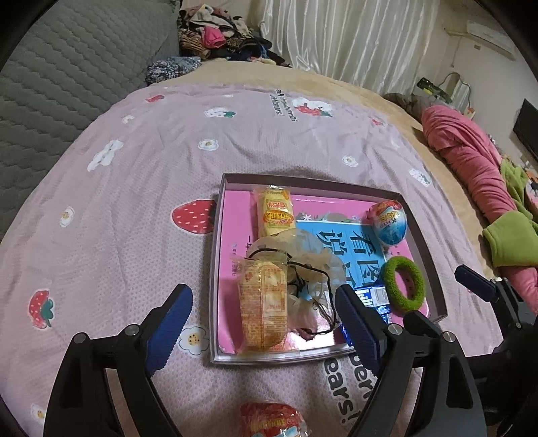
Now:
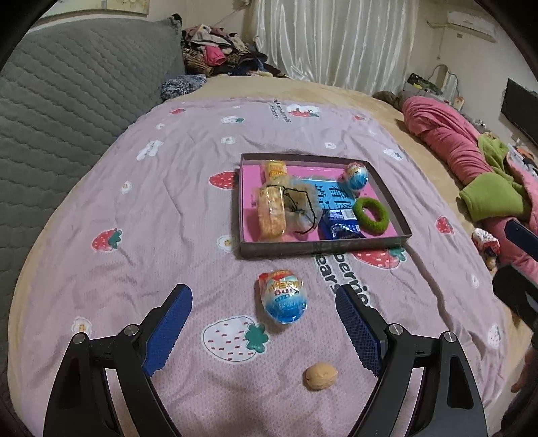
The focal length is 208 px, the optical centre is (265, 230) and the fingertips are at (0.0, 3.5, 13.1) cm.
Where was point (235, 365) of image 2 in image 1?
out of view
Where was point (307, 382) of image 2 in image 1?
out of view
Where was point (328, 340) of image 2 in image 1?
out of view
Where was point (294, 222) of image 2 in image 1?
[299, 316]
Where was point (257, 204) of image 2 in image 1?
[241, 283]
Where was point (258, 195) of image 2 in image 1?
[243, 274]
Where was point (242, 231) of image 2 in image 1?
[216, 323]
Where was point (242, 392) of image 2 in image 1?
out of view
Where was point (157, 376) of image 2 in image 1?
out of view
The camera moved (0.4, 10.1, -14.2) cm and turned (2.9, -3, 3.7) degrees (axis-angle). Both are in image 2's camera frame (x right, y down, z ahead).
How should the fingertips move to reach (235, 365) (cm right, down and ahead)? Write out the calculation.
In image 1: out of view, so can't triangulate
Estimated depth: about 19.7 cm
Right of the camera: about -3.5 cm
Down from the camera: about 15.3 cm
Offset = (right, down, depth) - fingertips = (-3.5, 15.3, 19.7) - (0.0, 3.5, 13.1) = (-3.5, 11.8, 6.6) cm
Is that point where the fingertips would close? no
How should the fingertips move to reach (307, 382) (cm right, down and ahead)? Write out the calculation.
In image 1: out of view, so can't triangulate
Estimated depth: about 18.1 cm
Right of the camera: about 4.6 cm
Down from the camera: about 16.7 cm
Offset = (right, down, depth) - fingertips = (4.6, 16.7, 18.1) - (0.0, 3.5, 13.1) = (4.6, 13.2, 5.0) cm
Is that point where the fingertips would close? no
